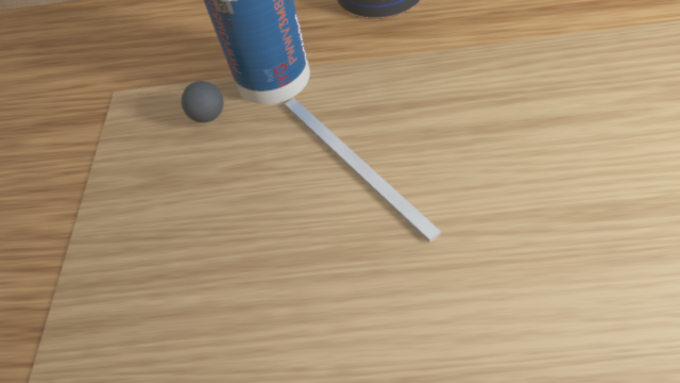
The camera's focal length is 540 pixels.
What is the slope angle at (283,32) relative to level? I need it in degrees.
90
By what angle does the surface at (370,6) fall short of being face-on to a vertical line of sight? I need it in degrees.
90
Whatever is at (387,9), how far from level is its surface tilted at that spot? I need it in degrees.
90
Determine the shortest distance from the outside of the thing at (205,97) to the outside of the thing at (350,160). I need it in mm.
49
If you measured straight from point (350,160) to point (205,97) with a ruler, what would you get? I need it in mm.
125
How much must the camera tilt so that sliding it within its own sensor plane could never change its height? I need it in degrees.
36
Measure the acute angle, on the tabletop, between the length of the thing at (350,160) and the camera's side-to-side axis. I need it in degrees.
52
